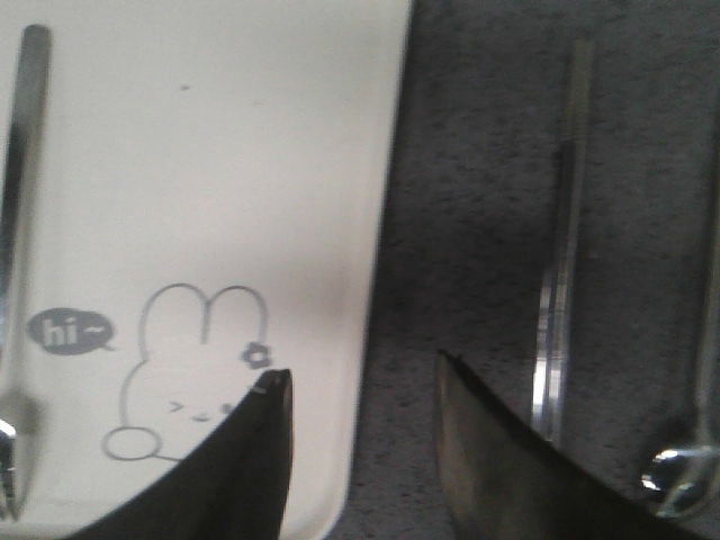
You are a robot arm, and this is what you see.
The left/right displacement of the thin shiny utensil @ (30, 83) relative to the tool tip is 13 cm to the left.
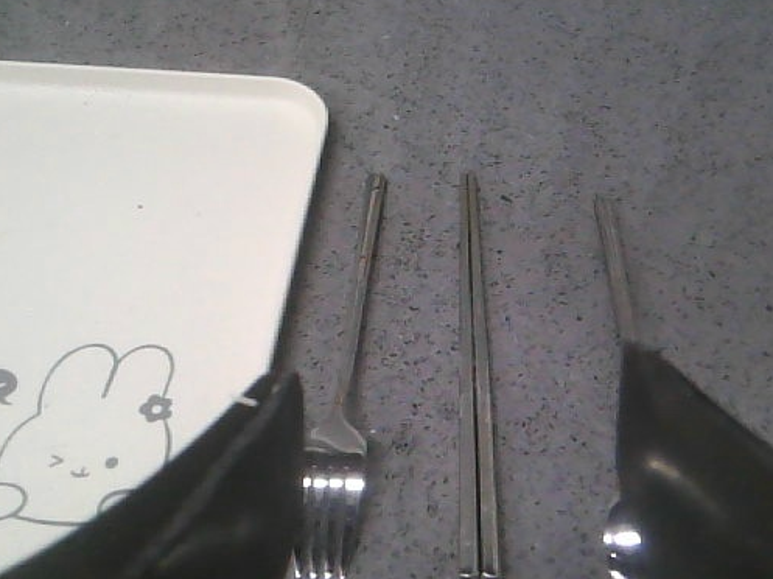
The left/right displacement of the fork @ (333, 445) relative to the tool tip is 5 cm to the left.
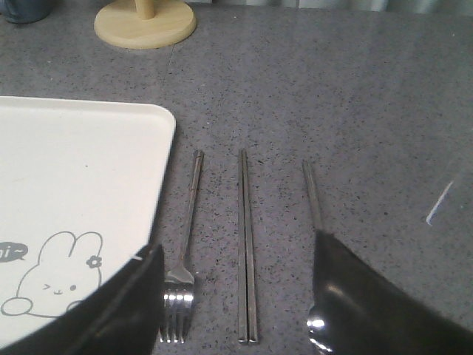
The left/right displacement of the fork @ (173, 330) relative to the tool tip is 5 cm to the left.
